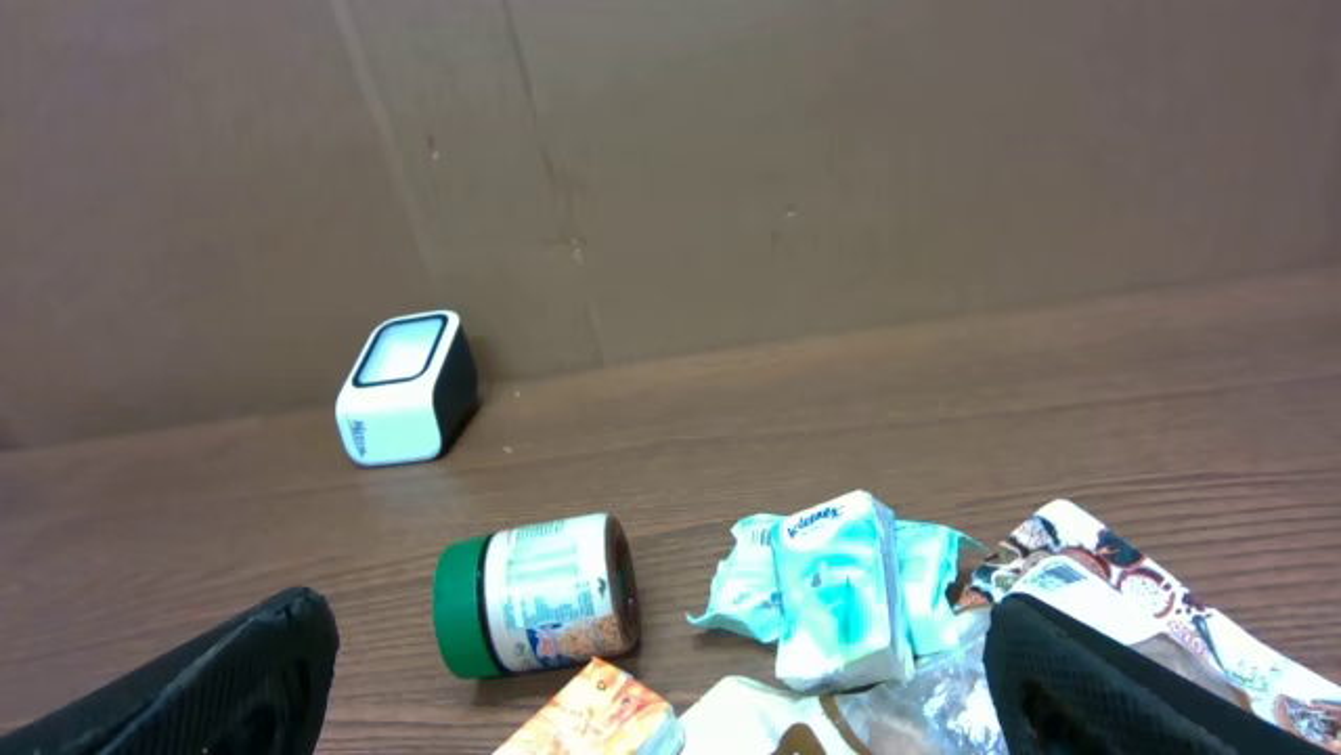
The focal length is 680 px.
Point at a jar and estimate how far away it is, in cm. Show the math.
Location: (533, 584)
Endpoints: (521, 526), (546, 667)
Apparent size = √((546 - 521)² + (667 - 526)²) = 143 px
Actual size ≈ 6.4 cm
Distance from the camera = focal length × actual size / apparent size = 680 × 6.4 / 143 = 30.4 cm
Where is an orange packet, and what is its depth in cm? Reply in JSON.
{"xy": [608, 716], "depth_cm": 27.2}
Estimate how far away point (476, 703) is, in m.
0.32
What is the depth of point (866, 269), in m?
0.59
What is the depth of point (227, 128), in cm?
60.9
